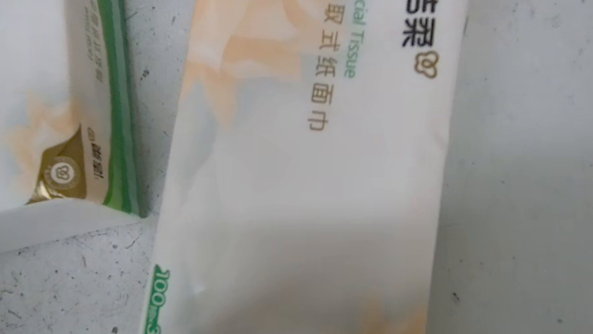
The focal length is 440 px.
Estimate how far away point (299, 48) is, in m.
0.146
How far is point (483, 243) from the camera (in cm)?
17.6
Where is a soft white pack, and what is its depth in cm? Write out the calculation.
Position in the image: (304, 195)
Endpoints: (165, 181), (438, 216)
Span in the image = sqrt((438 - 165)^2 + (216 - 181)^2) = 275 px
Real span: about 8.8 cm
Distance from the camera = focal length * real span / span in the image = 440 * 8.8 / 275 = 14.1 cm
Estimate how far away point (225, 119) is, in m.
0.148
